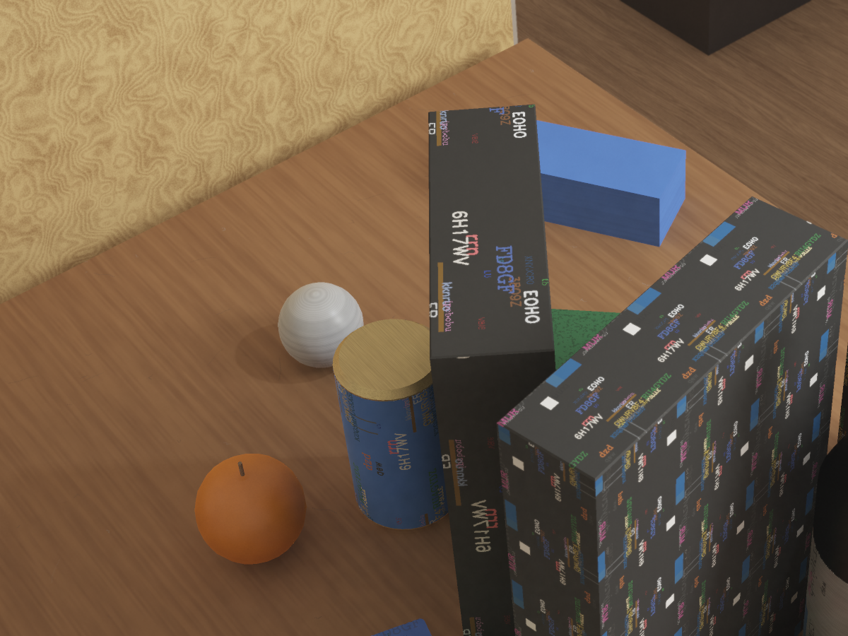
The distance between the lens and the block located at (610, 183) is one hundred twenty-three centimetres.
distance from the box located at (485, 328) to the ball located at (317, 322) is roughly thirty-five centimetres
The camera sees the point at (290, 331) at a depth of one hundred sixteen centimetres.
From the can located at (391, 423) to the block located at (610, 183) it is thirty-one centimetres.
